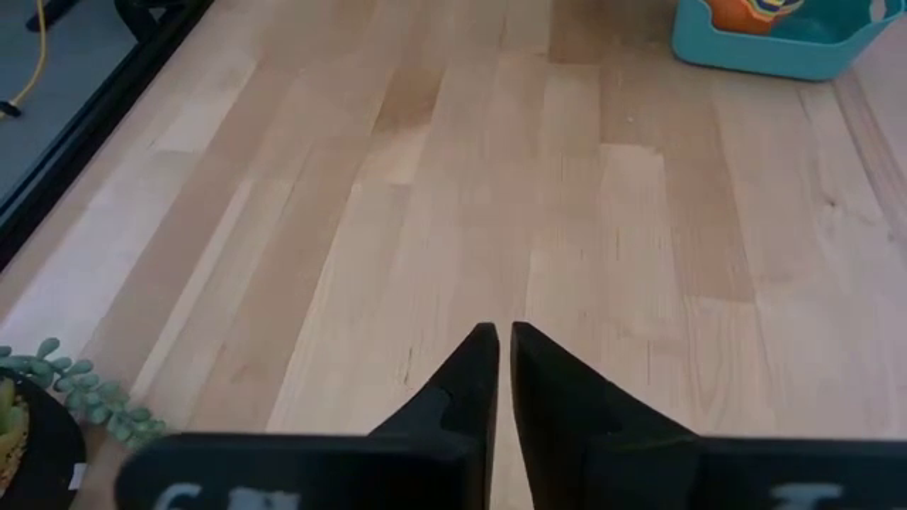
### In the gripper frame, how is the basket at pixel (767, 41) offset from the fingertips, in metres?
0.230 m to the right, then 0.094 m up, then 0.295 m forward.

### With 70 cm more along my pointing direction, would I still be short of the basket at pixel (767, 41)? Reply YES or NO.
NO.

